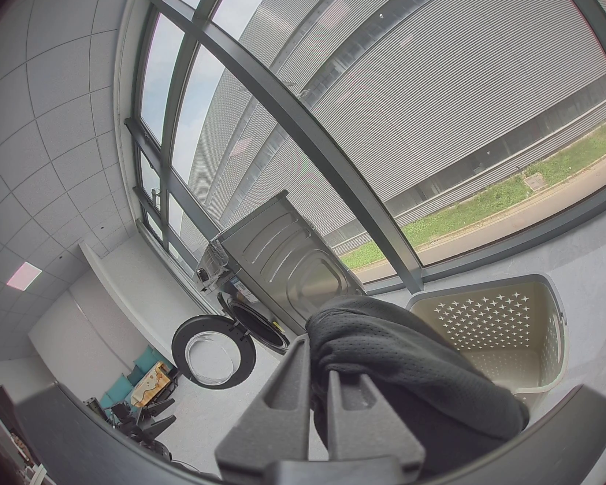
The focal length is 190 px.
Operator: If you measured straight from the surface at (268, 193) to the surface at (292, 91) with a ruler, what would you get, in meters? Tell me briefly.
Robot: Looks like 0.63 m.
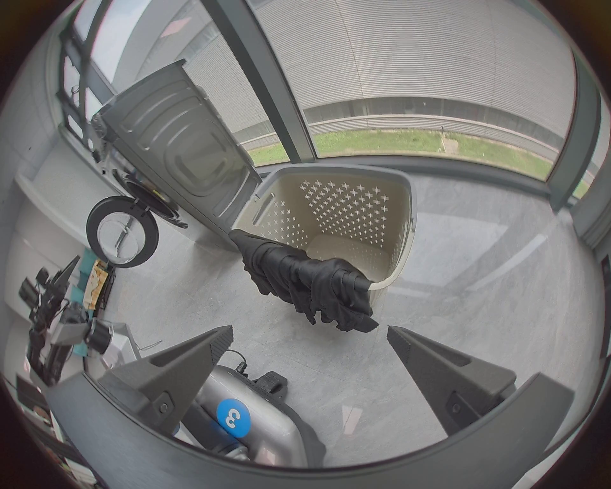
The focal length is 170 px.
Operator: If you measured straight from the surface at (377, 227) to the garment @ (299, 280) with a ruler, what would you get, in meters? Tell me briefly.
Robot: Looks like 0.31 m.
